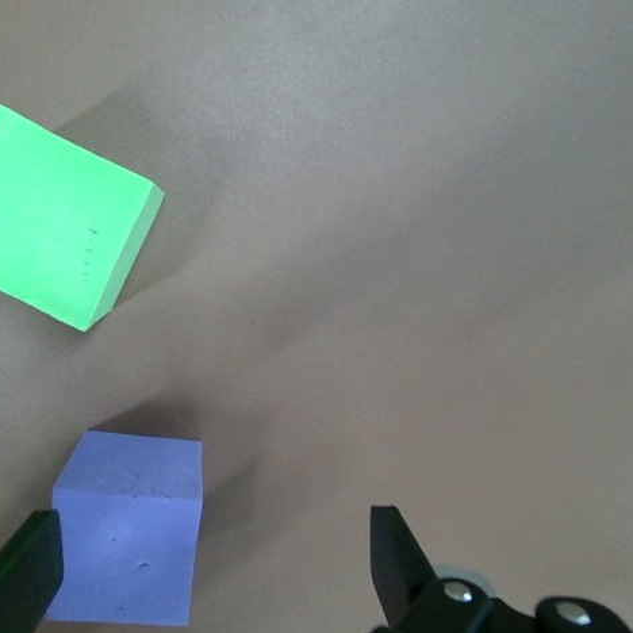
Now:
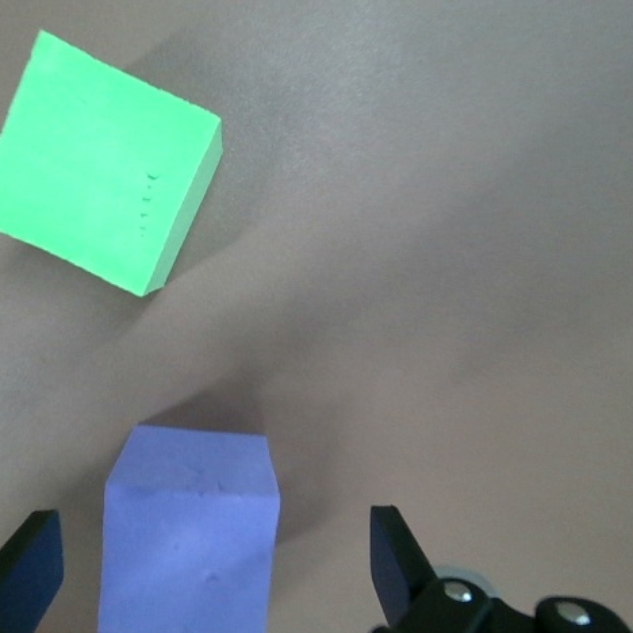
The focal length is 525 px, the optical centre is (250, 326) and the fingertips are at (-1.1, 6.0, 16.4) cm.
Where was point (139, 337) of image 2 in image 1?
[90, 353]
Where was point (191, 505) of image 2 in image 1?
[126, 505]
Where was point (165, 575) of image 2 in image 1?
[104, 564]
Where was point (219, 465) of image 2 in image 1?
[155, 470]
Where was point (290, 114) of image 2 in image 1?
[226, 160]
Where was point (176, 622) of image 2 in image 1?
[112, 603]
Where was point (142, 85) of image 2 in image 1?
[87, 153]
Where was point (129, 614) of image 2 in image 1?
[72, 596]
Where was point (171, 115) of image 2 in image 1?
[111, 180]
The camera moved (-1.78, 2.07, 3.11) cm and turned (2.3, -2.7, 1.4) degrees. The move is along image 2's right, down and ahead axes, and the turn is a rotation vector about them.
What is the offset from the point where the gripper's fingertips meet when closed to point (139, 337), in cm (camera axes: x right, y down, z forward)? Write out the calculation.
Same point in image 1: (90, 353)
Lens distortion: small
Without the rotation = (90, 353) rotated by (-2.3, 2.7, -1.4) degrees = (117, 377)
Shift in y = 377 − 337 = 40 px
Pixels from centre = 377 − 326 = 51 px
Depth = (focal length × move down − pixels from centre × move ahead) ÷ shift = (525 × 2.07 − 51 × 3.11) ÷ 40 = (1086.75 − 158.61) ÷ 40 = 928.14 ÷ 40 = 23.2 cm
Right of the camera = (x − centre x) × depth ÷ focal length = (139 − 250) × 23.2 ÷ 525 = -4.9 cm
Down from the camera = (y − centre y) × depth ÷ focal length = (337 − 326) × 23.2 ÷ 525 = 0.5 cm
From the fingertips = (right, down, depth) − fingertips = (-4.9, 0.5, 23.2) − (-1.1, 6.0, 16.4) = (-3.8, -5.5, 6.8) cm
Between the fingers? no
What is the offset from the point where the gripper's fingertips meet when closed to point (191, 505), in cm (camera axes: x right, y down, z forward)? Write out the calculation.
Same point in image 1: (126, 505)
Lens distortion: small
Without the rotation = (126, 505) rotated by (-2.3, 2.7, -1.4) degrees = (155, 530)
Shift in x = 155 − 191 = -36 px
Pixels from centre = 155 − 250 = -95 px
Depth = (focal length × move right − pixels from centre × move ahead) ÷ shift = (525 × (-1.78) − (-95) × 3.11) ÷ (-36) = (-934.5 − (-295.45)) ÷ (-36) = -639.05 ÷ (-36) = 17.8 cm
Right of the camera = (x − centre x) × depth ÷ focal length = (191 − 250) × 17.8 ÷ 525 = -2.0 cm
Down from the camera = (y − centre y) × depth ÷ focal length = (505 − 326) × 17.8 ÷ 525 = 6.1 cm
From the fingertips = (right, down, depth) − fingertips = (-2.0, 6.1, 17.8) − (-1.1, 6.0, 16.4) = (-0.9, 0.1, 1.4) cm
Between the fingers? maybe
